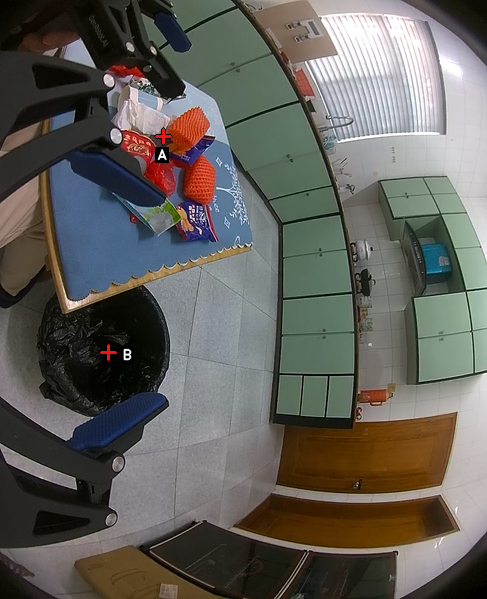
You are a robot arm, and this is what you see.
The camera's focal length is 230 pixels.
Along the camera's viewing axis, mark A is 0.37 metres out.
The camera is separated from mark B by 0.65 metres.
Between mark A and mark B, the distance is 0.64 metres.
